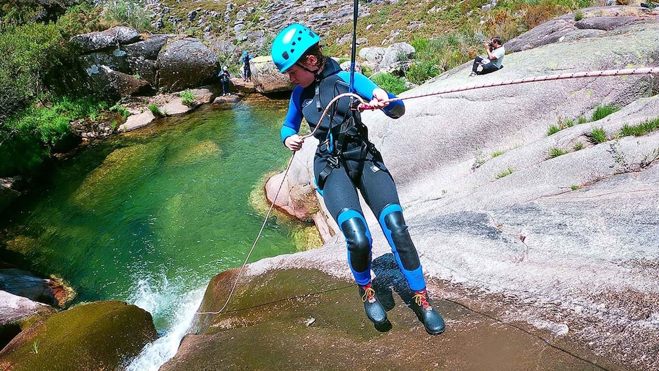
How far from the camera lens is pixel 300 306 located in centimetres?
417

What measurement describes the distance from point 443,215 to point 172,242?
6.61 meters

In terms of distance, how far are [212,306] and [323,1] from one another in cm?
6605

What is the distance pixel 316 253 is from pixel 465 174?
3488mm

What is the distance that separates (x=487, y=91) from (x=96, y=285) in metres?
9.10

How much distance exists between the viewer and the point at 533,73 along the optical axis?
7.95 meters

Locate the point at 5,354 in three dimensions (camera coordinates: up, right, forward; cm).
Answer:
(-185, -355, 421)

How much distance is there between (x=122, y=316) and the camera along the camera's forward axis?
460 cm

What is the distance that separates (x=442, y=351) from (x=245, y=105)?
60.9ft

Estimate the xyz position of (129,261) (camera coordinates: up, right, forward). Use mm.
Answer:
(-1705, -4476, 8625)

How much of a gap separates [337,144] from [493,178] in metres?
3.89

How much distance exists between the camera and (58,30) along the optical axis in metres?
18.5

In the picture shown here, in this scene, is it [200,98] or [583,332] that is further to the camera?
[200,98]

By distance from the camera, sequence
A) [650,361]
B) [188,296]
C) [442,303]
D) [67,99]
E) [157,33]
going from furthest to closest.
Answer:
1. [157,33]
2. [67,99]
3. [188,296]
4. [442,303]
5. [650,361]

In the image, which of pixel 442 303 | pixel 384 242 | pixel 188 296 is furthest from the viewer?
pixel 188 296

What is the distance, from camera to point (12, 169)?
12922 mm

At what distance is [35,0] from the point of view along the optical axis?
72.0 feet

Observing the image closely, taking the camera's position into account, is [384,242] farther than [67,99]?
No

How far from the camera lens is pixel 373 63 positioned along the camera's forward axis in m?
21.4

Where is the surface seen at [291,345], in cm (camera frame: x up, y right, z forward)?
(-147, -35, 354)

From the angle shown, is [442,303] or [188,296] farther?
[188,296]

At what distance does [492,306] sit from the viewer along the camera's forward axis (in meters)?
3.32

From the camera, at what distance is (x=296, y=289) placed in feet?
14.8
